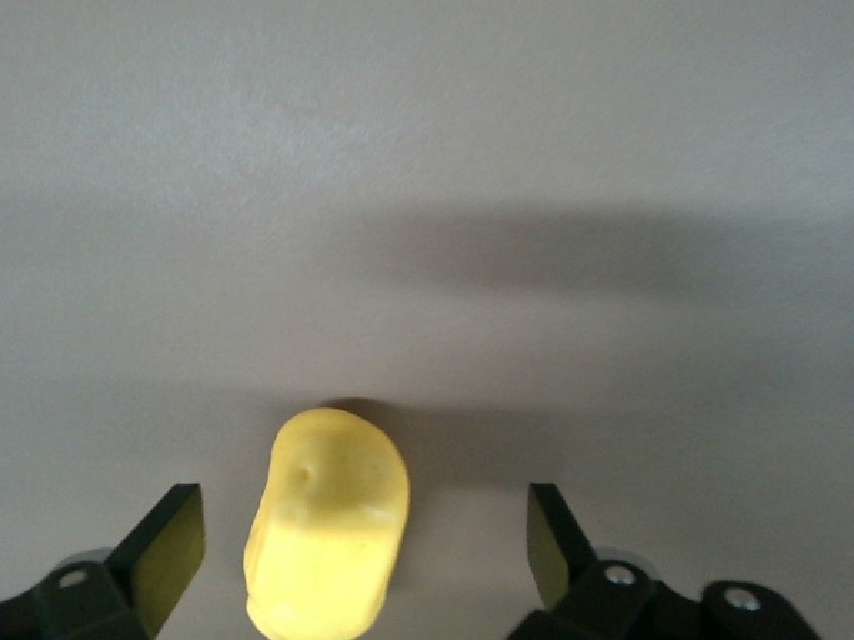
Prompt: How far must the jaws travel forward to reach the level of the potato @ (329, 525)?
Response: 1.8 centimeters.

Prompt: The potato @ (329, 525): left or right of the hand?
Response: Left.

